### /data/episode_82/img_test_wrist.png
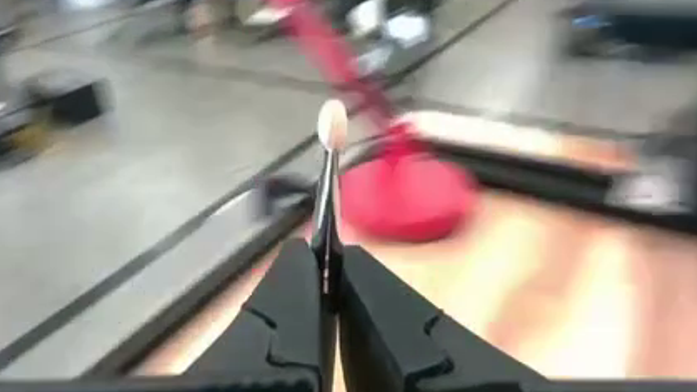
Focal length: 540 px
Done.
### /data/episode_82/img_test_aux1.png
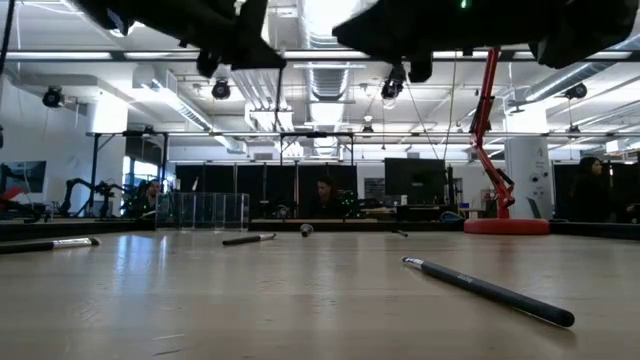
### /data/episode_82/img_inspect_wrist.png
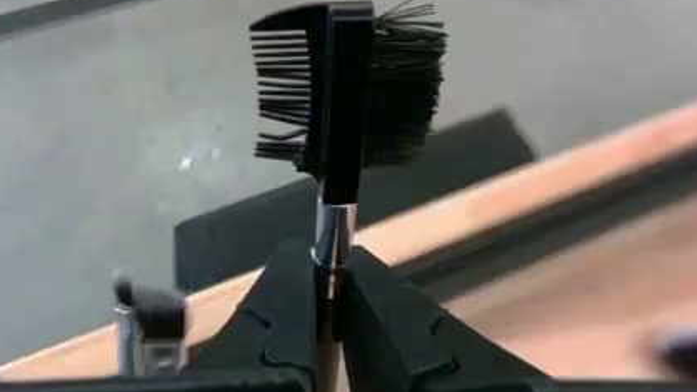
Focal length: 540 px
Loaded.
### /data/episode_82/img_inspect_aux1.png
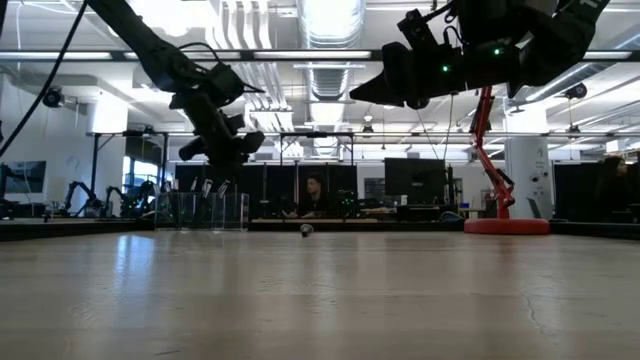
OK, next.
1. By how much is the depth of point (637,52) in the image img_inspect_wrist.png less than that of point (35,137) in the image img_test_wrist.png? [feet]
4.5 feet
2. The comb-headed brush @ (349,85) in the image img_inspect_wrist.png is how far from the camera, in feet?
around 0.3 feet
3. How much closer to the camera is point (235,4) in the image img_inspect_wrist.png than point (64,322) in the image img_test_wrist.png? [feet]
0.8 feet
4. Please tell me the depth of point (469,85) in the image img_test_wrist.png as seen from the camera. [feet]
around 10.1 feet
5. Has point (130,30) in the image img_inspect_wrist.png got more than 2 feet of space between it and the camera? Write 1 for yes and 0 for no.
1
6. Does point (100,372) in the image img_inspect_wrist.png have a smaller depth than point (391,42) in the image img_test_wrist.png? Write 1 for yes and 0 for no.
1
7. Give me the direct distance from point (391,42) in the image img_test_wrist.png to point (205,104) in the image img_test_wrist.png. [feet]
around 3.7 feet
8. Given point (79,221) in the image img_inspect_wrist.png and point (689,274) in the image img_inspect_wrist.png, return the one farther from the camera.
point (79,221) in the image img_inspect_wrist.png
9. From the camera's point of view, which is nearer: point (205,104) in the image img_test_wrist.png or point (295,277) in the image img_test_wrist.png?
point (295,277) in the image img_test_wrist.png
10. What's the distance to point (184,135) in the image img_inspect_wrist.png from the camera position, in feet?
around 3.9 feet
